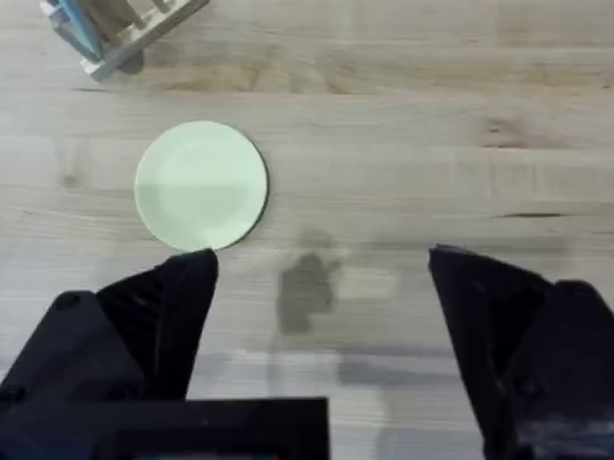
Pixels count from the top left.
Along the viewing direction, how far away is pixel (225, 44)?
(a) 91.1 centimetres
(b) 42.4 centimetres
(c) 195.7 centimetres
(b) 42.4 centimetres
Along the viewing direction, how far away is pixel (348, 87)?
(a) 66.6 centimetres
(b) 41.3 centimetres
(b) 41.3 centimetres
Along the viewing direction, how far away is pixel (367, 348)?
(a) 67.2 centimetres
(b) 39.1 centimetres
(b) 39.1 centimetres
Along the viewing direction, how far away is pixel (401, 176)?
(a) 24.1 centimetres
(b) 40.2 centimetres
(b) 40.2 centimetres
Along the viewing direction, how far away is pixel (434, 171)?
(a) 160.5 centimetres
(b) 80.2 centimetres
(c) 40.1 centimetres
(c) 40.1 centimetres
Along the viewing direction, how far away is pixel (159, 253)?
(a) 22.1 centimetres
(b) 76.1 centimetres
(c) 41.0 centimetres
(c) 41.0 centimetres
